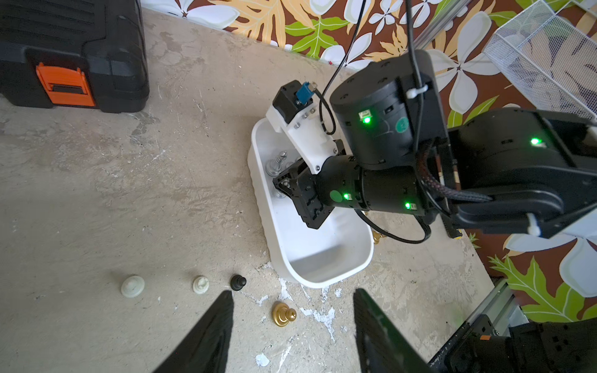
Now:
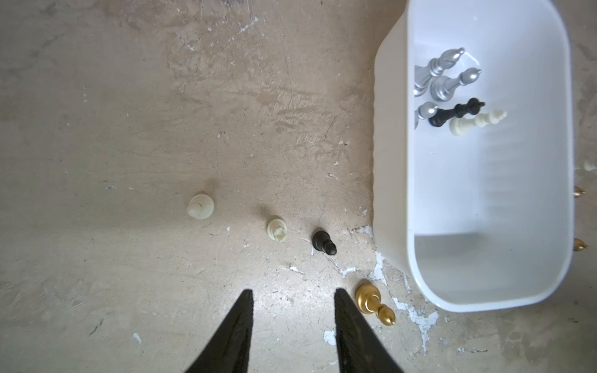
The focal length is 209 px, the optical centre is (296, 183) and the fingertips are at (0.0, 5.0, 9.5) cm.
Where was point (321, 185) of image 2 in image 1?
[229, 243]
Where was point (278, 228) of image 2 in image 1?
[200, 281]
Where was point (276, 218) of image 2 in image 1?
[198, 276]
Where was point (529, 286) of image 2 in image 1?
[362, 259]
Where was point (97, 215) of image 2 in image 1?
[22, 327]
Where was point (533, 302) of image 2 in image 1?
[366, 266]
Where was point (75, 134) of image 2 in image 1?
[2, 260]
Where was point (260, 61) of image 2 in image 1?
[170, 174]
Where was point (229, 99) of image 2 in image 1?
[149, 202]
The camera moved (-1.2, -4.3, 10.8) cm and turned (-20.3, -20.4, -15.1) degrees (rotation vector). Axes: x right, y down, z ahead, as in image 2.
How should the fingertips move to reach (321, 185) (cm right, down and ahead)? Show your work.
Match in image 1: (229, 243)
Lens distortion: small, but non-square pixels can throw off triangulation
Depth by eye ≈ 20.1 cm
Right of the camera = (x − centre x) × depth / focal length = (321 − 296) × 20.1 / 209 = 2.4 cm
Down from the camera = (y − centre y) × depth / focal length = (185 − 183) × 20.1 / 209 = 0.2 cm
From the fingertips = (right, down, depth) − fingertips = (2.4, 0.2, 20.1) − (0.0, 5.0, 9.5) = (2.4, -4.8, 10.6) cm
Would closing now pinch that exact spot? no
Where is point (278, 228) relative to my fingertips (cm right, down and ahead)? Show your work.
Match in image 1: (200, 281)
Lens distortion: small, but non-square pixels can throw off triangulation
Depth by eye ≈ 16.9 cm
Right of the camera ≈ -1.4 cm
Down from the camera ≈ 3.4 cm
From the fingertips = (right, down, depth) − fingertips = (-1.4, 3.4, 16.9) − (0.0, 5.0, 9.5) = (-1.4, -1.6, 7.4) cm
Would closing now pinch that exact spot? no
